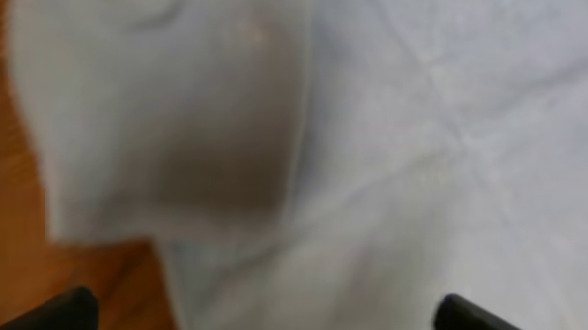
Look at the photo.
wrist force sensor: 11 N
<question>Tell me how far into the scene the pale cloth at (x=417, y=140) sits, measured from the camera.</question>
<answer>About 147 mm.</answer>
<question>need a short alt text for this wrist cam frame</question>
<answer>Blurry close-up of a creased pale cloth</answer>
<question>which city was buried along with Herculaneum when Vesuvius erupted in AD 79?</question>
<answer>Pompeii was buried in that eruption.</answer>
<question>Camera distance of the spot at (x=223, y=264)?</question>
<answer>About 152 mm.</answer>
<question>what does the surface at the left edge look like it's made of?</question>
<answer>brown wood, or something wood-like</answer>
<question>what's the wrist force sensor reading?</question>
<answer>The wrist force sensor reads 11 N.</answer>
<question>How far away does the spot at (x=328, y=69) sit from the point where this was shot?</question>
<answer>About 143 mm.</answer>
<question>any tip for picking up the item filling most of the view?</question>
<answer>pinch a raised fold, lift gently</answer>
